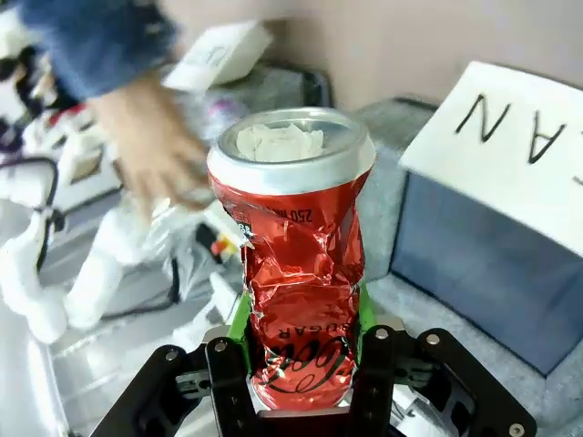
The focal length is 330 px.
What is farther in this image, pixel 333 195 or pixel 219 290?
pixel 219 290

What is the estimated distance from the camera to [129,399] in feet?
0.269

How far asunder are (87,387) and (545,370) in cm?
349.0

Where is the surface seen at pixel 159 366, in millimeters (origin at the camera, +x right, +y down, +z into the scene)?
(-45, 47, 96)

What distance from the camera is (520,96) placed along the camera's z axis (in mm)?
143

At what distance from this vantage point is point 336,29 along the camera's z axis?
269 mm

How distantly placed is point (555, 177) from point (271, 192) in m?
0.126

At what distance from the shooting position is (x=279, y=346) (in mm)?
113

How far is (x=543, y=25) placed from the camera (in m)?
0.137

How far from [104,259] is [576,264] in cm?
84.3

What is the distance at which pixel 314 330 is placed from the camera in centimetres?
11.2

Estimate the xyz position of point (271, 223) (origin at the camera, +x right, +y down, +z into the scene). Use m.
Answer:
(-0.007, 0.000, 0.099)

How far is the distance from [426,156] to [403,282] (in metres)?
0.218

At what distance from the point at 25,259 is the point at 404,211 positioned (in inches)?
33.11

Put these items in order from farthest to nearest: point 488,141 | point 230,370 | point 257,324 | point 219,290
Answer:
point 219,290, point 488,141, point 257,324, point 230,370

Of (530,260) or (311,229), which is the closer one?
(311,229)

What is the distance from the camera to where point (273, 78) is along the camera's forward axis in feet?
1.008

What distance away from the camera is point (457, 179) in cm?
14.0

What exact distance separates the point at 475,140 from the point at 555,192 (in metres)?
0.049

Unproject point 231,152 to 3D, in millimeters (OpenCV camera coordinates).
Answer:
(-20, -22, 100)

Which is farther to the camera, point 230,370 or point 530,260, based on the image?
point 530,260

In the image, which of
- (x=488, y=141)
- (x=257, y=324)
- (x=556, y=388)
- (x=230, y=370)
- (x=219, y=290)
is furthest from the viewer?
(x=219, y=290)

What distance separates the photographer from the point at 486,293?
0.859 feet
